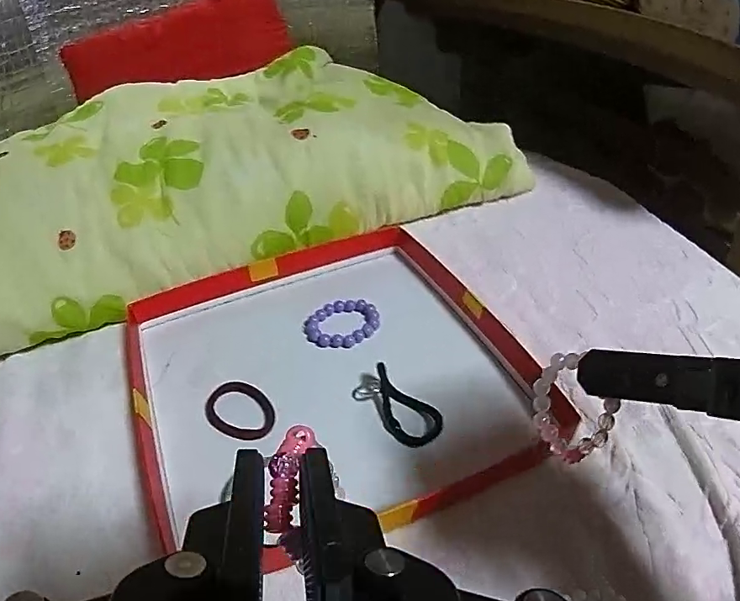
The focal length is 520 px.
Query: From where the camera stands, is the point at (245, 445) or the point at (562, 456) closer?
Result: point at (562, 456)
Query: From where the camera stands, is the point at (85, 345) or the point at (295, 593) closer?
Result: point at (295, 593)
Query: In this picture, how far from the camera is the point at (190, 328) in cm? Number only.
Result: 42.4
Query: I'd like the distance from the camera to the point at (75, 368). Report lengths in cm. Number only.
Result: 39.6
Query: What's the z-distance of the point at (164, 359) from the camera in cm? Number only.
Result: 39.5
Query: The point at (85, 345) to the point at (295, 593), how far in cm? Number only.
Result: 30.6
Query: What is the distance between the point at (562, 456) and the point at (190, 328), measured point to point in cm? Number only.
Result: 32.4
